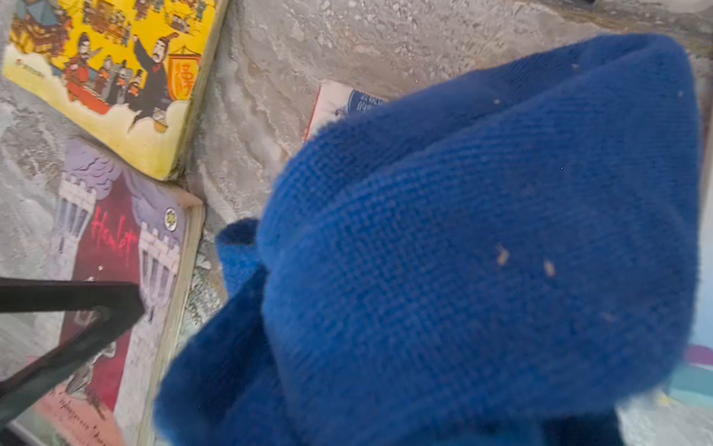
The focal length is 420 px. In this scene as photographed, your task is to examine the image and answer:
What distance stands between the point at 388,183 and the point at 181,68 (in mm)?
224

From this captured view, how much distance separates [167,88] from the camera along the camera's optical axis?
249mm

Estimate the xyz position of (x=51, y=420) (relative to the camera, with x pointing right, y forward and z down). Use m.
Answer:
(-0.228, 0.334, 0.136)

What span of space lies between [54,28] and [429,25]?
0.279 meters

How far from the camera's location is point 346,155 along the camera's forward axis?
70 mm

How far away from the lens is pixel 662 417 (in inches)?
7.05

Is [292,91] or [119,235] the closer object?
[292,91]

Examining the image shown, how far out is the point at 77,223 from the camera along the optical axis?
30.4 cm

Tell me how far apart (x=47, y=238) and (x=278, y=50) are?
238 millimetres

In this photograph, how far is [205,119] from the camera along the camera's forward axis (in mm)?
260

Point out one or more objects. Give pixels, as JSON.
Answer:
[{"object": "cloth", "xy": [450, 294]}]

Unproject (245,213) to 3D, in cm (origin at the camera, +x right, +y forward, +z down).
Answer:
(-6.7, 25.5, -0.7)

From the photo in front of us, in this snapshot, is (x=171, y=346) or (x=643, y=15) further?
(x=171, y=346)

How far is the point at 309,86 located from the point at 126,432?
245mm

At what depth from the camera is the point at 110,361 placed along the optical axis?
0.300 meters

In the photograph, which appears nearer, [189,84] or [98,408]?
[189,84]

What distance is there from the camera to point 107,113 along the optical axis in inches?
10.93

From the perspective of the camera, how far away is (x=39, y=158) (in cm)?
32.4
